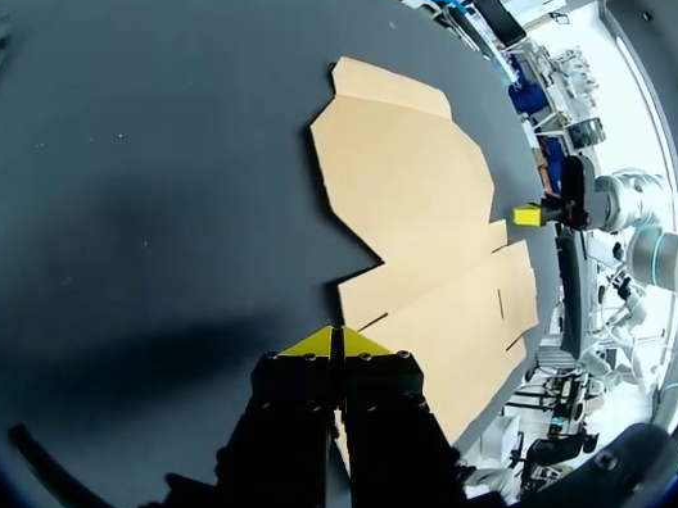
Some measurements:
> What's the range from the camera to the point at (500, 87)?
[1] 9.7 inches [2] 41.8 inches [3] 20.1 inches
[3] 20.1 inches
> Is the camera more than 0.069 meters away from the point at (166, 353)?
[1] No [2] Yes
[2] Yes
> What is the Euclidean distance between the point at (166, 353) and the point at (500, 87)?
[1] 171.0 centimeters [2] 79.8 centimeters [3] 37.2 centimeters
[2] 79.8 centimeters
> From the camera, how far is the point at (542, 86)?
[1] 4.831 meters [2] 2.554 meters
[2] 2.554 meters
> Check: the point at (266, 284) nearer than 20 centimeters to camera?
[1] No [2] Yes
[2] Yes
